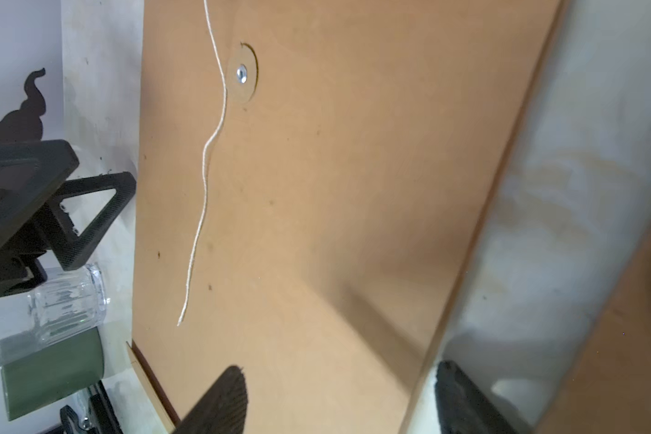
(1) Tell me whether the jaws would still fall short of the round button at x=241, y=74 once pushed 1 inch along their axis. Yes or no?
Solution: Yes.
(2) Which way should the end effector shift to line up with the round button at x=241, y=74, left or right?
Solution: left
